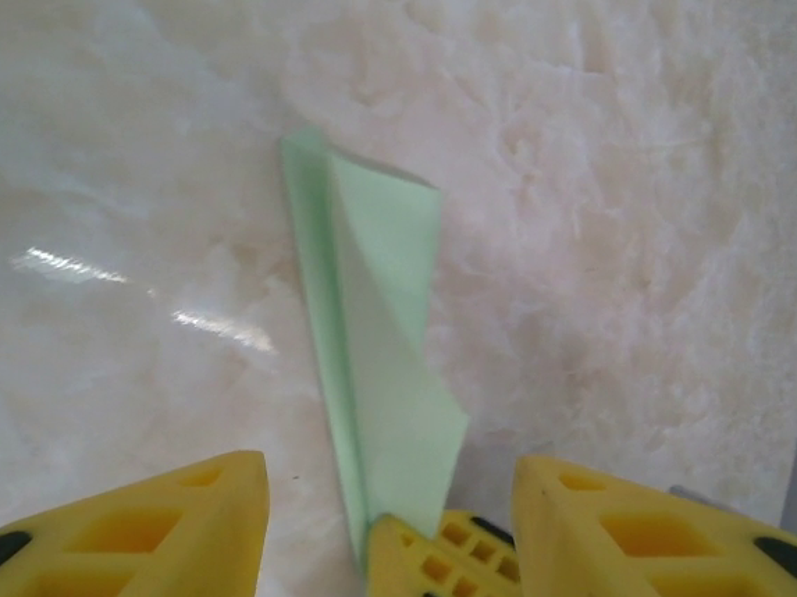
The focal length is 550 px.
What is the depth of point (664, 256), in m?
0.361
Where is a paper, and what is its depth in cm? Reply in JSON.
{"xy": [366, 223], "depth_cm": 21.5}
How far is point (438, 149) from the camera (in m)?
0.235
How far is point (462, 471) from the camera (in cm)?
26.1
